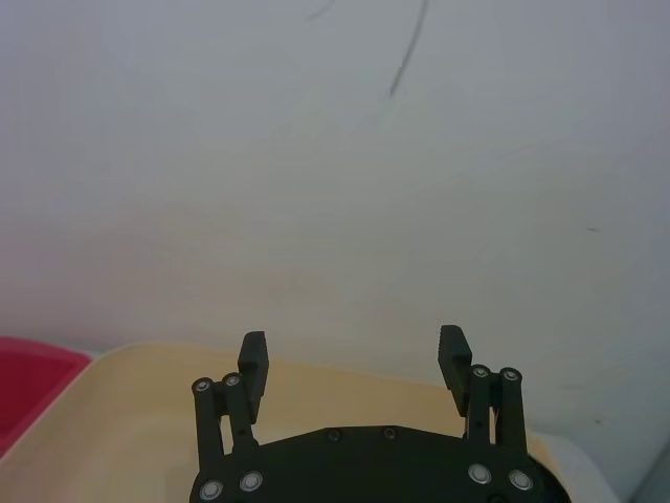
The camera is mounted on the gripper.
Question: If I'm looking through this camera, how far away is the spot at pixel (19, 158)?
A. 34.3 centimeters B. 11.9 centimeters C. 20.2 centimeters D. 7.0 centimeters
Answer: A

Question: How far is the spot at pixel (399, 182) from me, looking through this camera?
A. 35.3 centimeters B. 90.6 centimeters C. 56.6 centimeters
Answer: A

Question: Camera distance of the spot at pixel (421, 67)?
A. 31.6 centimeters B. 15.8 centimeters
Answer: A

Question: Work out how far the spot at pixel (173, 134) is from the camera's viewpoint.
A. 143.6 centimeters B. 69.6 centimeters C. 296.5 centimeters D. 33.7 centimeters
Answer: D

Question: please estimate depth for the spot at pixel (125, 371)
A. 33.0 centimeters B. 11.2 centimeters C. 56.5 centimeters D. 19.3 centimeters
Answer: A

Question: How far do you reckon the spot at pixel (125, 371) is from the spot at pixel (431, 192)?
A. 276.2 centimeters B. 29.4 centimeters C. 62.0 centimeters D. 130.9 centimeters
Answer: B

